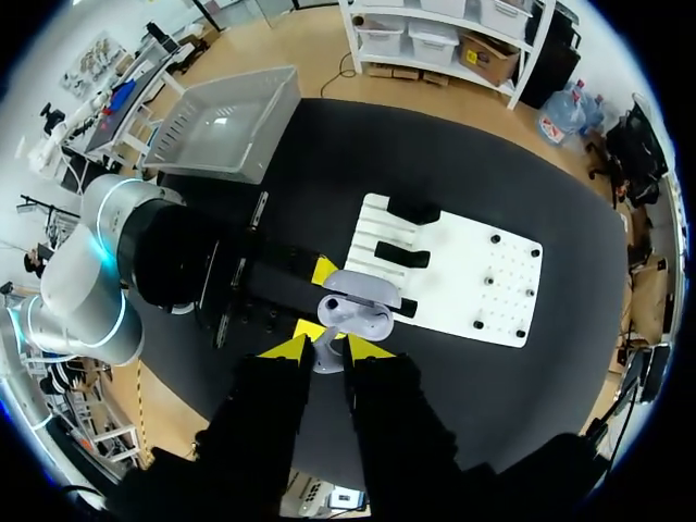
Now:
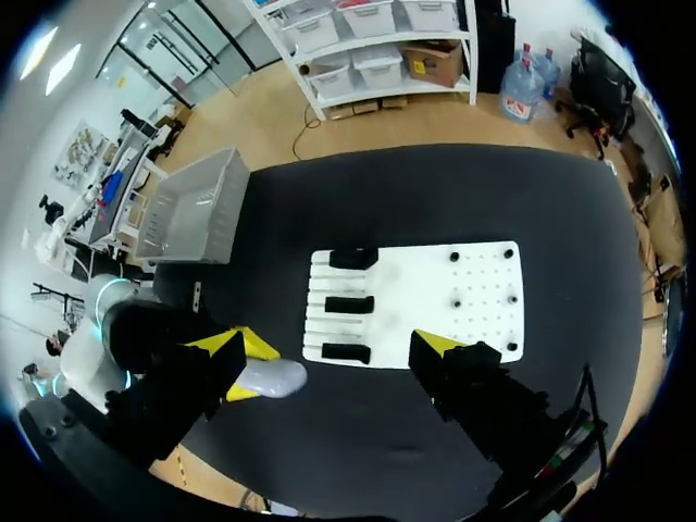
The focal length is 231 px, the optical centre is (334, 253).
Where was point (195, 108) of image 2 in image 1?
[224, 32]
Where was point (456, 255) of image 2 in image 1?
[497, 238]
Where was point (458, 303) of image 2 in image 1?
[490, 281]
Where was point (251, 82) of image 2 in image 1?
[291, 19]
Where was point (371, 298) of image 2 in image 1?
[426, 253]
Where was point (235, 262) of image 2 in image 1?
[267, 185]
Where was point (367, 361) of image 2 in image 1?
[411, 315]
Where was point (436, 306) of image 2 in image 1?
[472, 277]
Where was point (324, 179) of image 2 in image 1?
[386, 128]
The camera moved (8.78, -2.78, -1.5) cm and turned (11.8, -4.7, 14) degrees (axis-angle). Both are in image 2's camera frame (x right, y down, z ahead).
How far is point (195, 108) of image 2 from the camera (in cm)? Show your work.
In image 1: (224, 32)
Lens distortion: too large to triangulate
Depth ≈ 281.0 cm
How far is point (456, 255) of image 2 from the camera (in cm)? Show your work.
In image 1: (497, 238)
Lens distortion: too large to triangulate
Depth ≈ 26.1 cm
